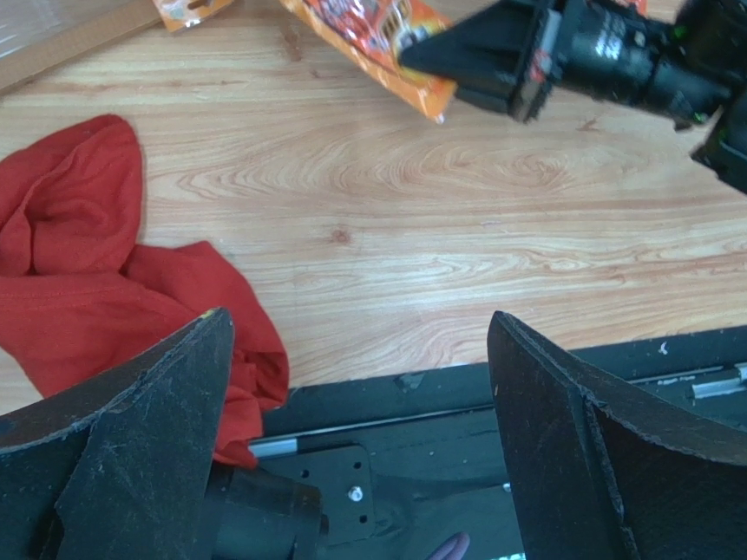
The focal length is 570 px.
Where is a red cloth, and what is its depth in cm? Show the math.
Position in the image: (49, 262)
Edge pixels: (27, 376), (207, 242)
Apparent span = sqrt((207 - 27)**2 + (376 - 242)**2) = 224 px
Physical span ~ 14.7 cm
Distance = focal length * physical span / apparent span = 570 * 14.7 / 224 = 37.4 cm
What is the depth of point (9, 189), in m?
0.369
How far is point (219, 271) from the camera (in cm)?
41.7
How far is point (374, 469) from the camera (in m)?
0.439
